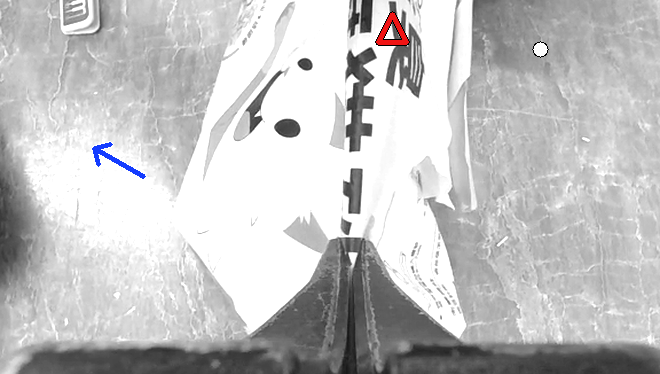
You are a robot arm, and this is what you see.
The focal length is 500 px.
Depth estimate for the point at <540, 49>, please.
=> 360 mm.
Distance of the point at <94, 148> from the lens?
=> 284 mm.
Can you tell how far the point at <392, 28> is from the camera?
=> 150 mm.
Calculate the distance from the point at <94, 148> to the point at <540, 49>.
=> 309 mm.
